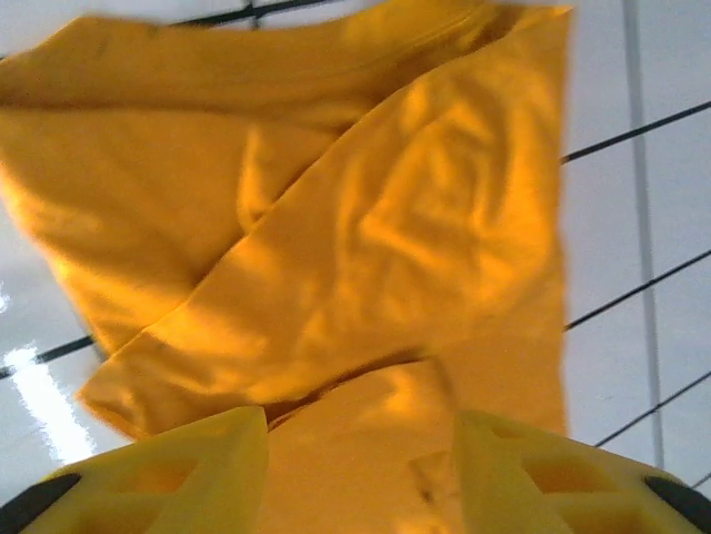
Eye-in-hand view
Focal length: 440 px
How far is it from the fingertips to the rumpled cloth at x=389, y=223?
(a) 11.6 cm (b) 7.7 cm (c) 5.1 cm
Answer: (a) 11.6 cm
